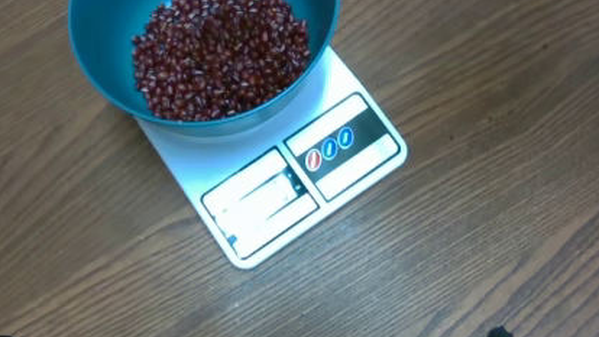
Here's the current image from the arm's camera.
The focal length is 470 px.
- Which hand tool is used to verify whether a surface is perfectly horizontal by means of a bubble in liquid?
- A spirit level
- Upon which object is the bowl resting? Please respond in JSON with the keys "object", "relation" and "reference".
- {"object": "bowl", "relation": "on", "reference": "scale"}
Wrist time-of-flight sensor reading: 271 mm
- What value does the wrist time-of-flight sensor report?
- The wrist time-of-flight sensor reports 271 mm.
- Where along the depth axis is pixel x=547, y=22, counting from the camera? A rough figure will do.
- 400 millimetres
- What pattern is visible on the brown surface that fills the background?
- Wood grain
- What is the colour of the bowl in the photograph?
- Teal blue
